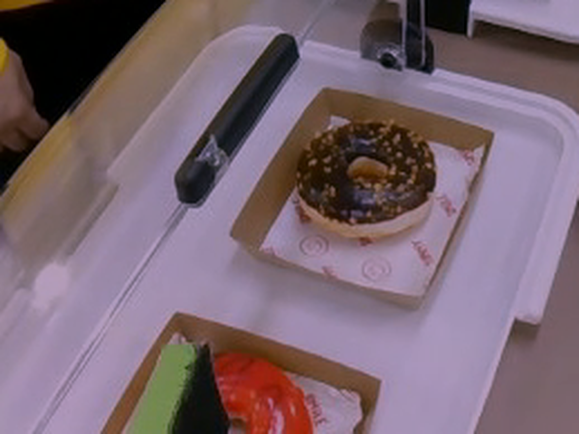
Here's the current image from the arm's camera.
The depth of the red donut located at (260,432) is 419 millimeters.
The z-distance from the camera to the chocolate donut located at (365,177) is 526 millimeters.
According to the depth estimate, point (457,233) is 512 millimeters from the camera.
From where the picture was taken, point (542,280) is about 469 millimeters away.
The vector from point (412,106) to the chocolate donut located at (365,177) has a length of 68 millimeters.
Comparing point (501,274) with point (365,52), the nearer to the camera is point (501,274).
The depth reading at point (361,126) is 551 millimeters.
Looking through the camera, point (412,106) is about 554 millimeters away.
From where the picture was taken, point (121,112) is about 577 millimeters away.
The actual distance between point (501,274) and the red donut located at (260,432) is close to 186 millimeters.
